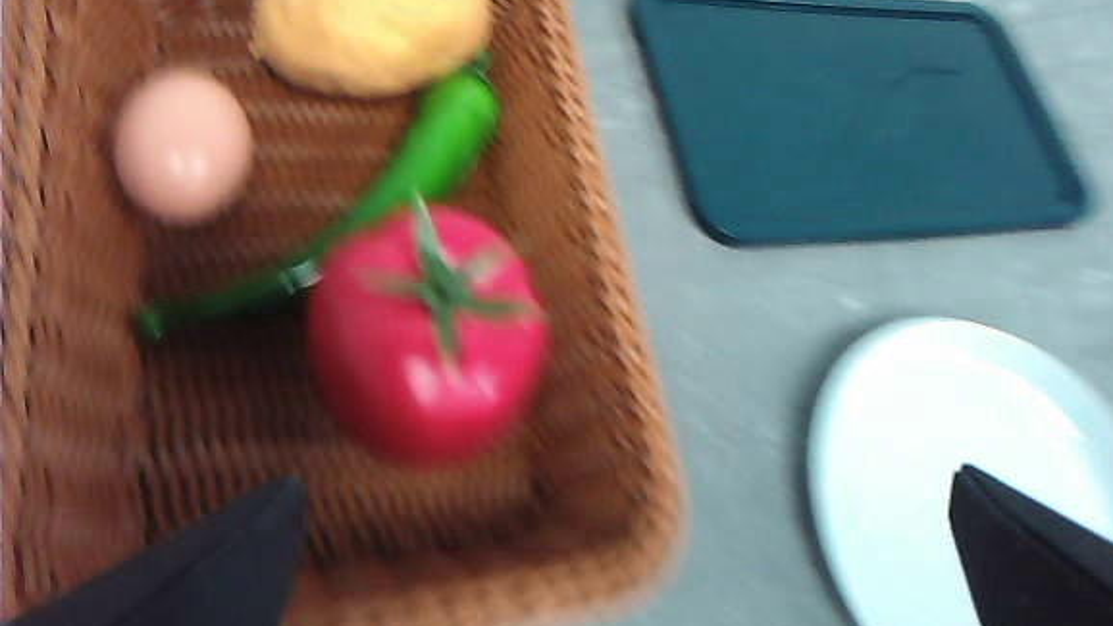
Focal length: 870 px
Tell me the width of the pale pink fruit @ (x=180, y=145) in the real world. Tell me briefly.
A grasp on the pale pink fruit @ (x=180, y=145) requires a jaw opening of about 4.8cm.

the depth at the basket @ (x=588, y=234)? Tell me briefly.
The distance between the lens and the basket @ (x=588, y=234) is 32.5cm.

How much is the distance from the yellow potato @ (x=370, y=4) to the tomato @ (x=428, y=330)? Tell me briefly.
The straight-line distance between the yellow potato @ (x=370, y=4) and the tomato @ (x=428, y=330) is 13.9cm.

